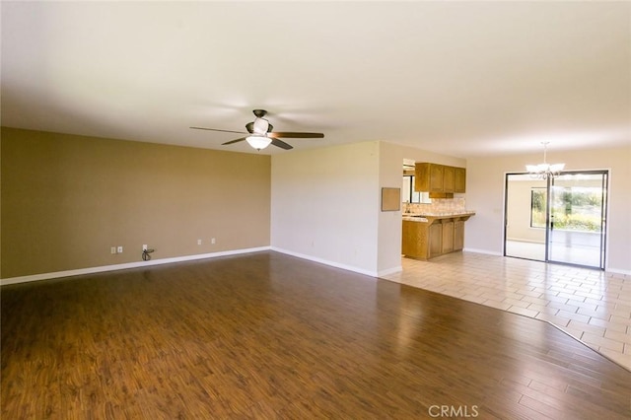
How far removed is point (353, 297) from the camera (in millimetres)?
4477

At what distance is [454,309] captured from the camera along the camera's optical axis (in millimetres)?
4008

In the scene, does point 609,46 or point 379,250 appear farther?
point 379,250

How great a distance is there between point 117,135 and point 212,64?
4080 millimetres

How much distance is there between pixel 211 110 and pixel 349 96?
5.51ft

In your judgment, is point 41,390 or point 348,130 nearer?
point 41,390

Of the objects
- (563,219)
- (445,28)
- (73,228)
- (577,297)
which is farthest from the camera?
(563,219)

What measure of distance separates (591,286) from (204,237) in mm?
7363

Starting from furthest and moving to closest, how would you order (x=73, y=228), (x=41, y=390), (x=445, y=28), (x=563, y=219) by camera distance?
1. (x=563, y=219)
2. (x=73, y=228)
3. (x=41, y=390)
4. (x=445, y=28)

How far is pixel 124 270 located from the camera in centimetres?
581

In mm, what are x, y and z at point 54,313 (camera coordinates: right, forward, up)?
(-3208, 3777, -1267)

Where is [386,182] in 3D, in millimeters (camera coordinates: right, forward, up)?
(1321, 5676, 501)

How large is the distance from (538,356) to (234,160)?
655cm

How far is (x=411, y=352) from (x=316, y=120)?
2.92 meters

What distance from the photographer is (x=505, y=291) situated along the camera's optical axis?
15.6 feet

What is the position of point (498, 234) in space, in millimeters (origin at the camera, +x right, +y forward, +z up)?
(4523, 7594, -597)

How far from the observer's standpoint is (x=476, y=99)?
3.10 meters

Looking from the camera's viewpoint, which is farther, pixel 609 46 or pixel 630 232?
pixel 630 232

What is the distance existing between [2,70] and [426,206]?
773 centimetres

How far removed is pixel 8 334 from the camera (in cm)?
318

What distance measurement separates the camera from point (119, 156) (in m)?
5.87

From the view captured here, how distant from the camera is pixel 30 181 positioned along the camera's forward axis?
504 centimetres

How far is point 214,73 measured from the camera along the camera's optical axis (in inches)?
100
